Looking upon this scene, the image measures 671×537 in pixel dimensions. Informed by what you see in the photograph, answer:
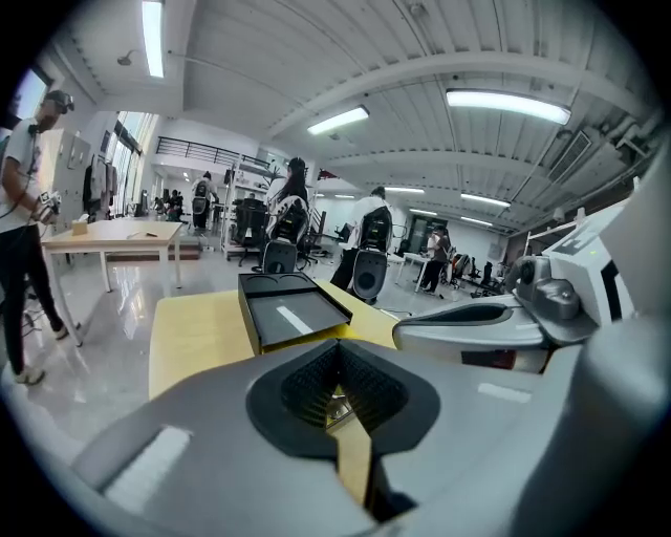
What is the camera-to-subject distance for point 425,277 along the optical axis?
1060.4cm

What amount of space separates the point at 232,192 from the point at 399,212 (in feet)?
47.268

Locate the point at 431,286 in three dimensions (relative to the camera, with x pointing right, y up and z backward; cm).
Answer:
(655.5, -154.2, -1046.0)

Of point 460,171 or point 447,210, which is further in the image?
point 447,210

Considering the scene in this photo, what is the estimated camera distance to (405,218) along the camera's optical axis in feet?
49.958

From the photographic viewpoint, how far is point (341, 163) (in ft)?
37.626

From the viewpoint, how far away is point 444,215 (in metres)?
14.339

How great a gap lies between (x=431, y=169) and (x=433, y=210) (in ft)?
19.275

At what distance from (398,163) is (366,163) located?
2.540 m

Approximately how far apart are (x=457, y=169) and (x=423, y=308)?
937.1 centimetres

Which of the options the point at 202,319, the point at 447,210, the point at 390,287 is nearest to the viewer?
the point at 202,319

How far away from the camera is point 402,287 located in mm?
10138

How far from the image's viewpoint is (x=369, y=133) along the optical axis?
7.364 m

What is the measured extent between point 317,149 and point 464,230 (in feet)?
52.675

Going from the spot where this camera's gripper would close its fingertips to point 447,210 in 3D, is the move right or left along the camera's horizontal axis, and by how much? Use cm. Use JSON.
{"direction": "right", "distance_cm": 1088.4}

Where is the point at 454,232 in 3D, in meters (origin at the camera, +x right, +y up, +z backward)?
(11.849, 3.469, -14.227)

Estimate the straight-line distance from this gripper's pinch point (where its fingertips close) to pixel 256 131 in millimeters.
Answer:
12783

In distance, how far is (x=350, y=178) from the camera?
1408.0 centimetres

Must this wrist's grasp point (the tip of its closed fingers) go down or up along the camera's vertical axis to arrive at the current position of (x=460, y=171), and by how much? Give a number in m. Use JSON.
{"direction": "up", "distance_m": 6.428}

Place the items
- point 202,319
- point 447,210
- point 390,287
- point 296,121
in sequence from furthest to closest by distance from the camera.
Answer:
point 447,210 > point 390,287 > point 296,121 > point 202,319

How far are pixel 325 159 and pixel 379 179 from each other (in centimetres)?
511.8

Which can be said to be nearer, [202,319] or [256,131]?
[202,319]

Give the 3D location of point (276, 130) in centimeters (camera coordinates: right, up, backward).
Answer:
(-392.6, 825.3, -751.1)

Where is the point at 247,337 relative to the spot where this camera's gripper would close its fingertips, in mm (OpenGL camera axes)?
(-658, -450, -851)

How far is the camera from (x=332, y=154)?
36.197ft

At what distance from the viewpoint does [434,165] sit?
28.568 ft

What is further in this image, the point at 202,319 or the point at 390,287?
the point at 390,287
